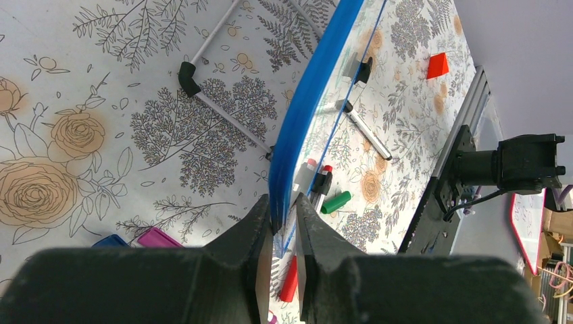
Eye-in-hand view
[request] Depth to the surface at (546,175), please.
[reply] 41.1 cm
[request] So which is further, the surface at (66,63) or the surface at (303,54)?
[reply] the surface at (303,54)
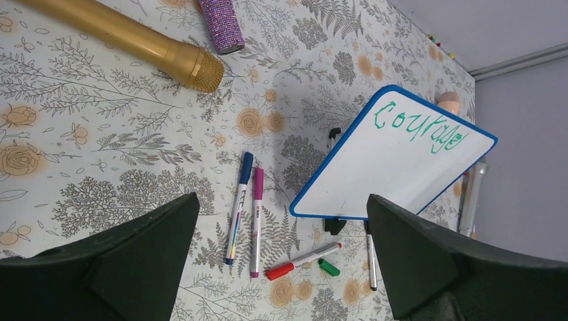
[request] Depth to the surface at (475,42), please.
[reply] 74.9 cm
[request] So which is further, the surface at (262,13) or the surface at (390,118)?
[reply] the surface at (262,13)
